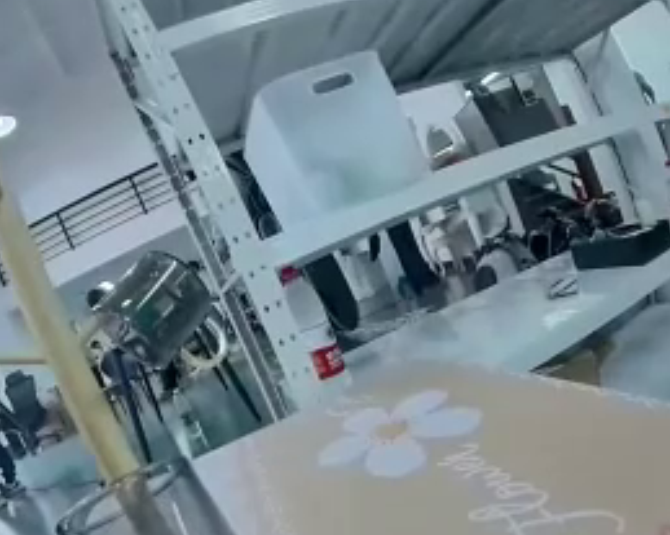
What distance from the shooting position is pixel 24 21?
10.603 ft

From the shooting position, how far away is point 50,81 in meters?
4.352

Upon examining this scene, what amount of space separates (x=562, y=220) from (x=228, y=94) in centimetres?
173.5

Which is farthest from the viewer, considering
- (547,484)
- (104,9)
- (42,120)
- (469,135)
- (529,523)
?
(42,120)

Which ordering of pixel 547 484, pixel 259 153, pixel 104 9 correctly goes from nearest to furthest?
pixel 547 484 → pixel 259 153 → pixel 104 9

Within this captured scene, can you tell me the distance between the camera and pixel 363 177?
0.706 meters

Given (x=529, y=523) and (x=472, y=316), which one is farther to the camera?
(x=472, y=316)

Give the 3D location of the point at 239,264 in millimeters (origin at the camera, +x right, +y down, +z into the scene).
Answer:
(-147, -7, 606)

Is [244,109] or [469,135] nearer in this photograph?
[244,109]

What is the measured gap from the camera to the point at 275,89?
65.5 cm

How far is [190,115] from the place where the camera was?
61.3 cm

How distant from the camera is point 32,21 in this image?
330.0 cm

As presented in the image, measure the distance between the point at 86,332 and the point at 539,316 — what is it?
985 millimetres

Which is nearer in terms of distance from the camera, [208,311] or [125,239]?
[208,311]

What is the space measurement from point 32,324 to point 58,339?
0.055 feet

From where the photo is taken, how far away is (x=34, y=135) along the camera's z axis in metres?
4.823

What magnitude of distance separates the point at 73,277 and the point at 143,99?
211.52 inches

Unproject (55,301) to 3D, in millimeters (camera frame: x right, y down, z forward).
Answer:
(-143, 12, 169)

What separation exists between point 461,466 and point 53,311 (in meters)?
0.325

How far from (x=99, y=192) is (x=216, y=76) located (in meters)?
5.656

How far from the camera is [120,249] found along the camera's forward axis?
5.484 meters

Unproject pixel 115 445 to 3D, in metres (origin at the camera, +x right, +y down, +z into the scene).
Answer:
(-0.112, 0.091, 0.166)

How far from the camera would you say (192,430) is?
79.77 inches
